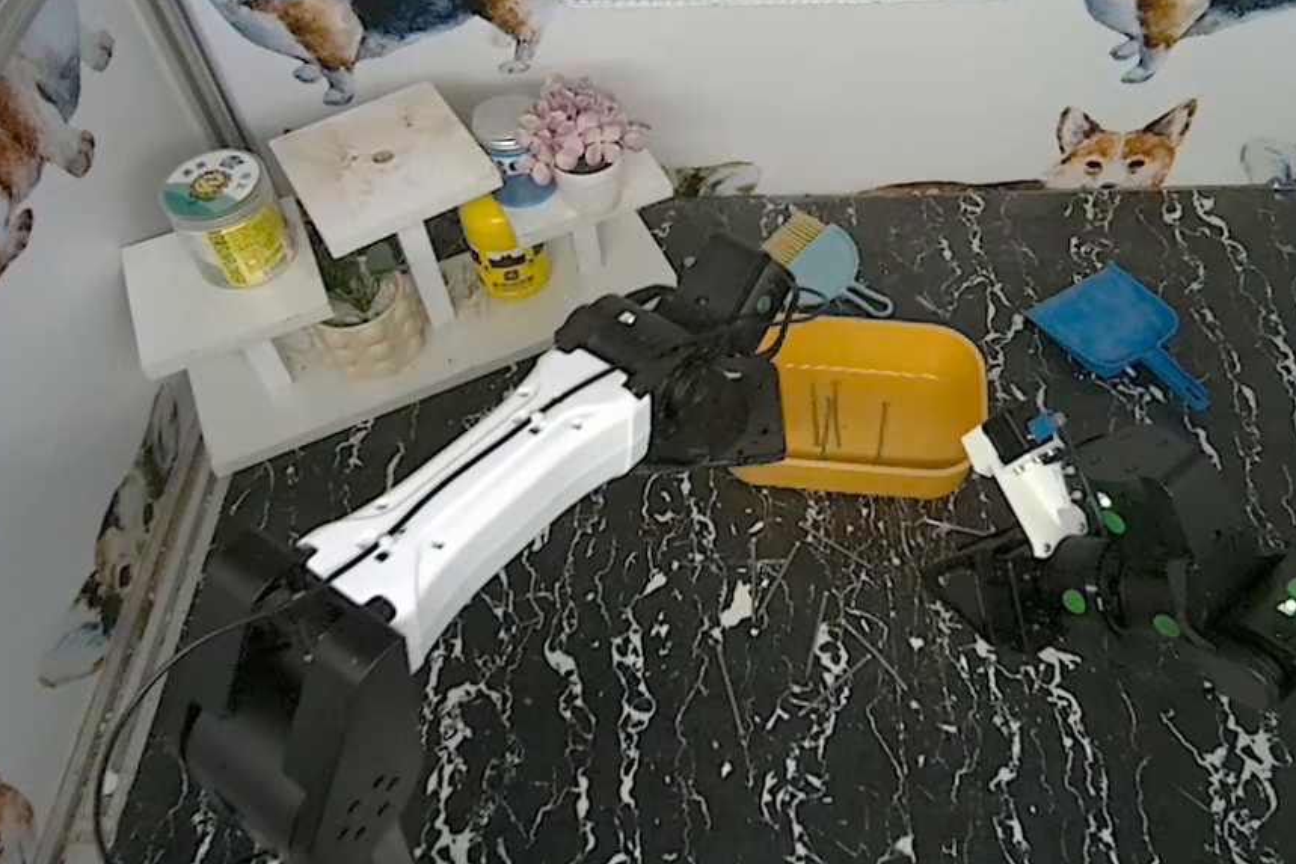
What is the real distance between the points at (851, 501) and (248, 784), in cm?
60.8
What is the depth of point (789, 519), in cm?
99.0
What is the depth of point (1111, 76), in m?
1.17
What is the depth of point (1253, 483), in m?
1.01
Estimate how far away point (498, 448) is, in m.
0.54
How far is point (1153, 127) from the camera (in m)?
1.23
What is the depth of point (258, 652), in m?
0.50
